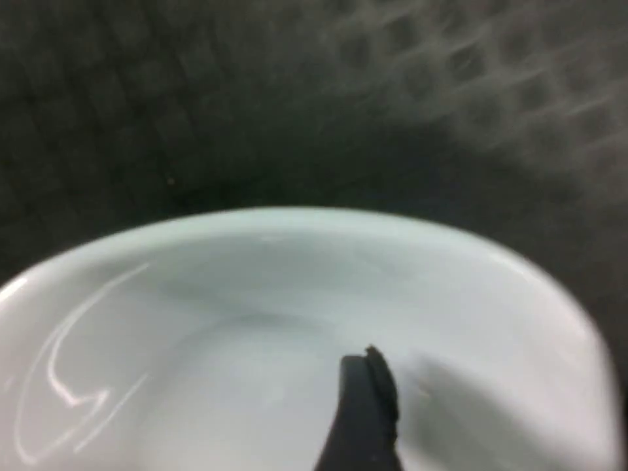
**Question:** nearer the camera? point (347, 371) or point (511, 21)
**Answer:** Point (347, 371) is in front.

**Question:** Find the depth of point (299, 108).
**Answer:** Its depth is about 13.0 cm.

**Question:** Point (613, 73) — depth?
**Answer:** It's about 12.9 cm away.

